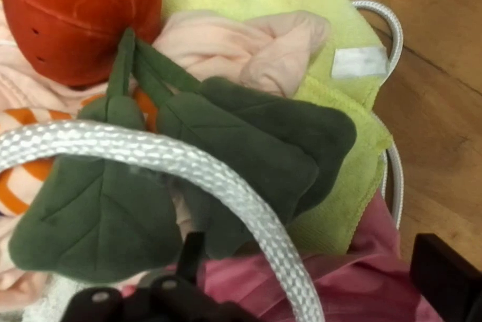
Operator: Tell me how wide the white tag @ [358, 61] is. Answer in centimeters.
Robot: 1.7 cm
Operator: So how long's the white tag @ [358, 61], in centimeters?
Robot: 3.3 cm
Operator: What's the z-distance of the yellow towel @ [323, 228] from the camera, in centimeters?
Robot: 21.3 cm
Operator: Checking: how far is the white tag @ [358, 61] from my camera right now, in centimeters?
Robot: 22.6 cm
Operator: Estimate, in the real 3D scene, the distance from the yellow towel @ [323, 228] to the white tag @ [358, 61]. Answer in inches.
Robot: 3.9 in
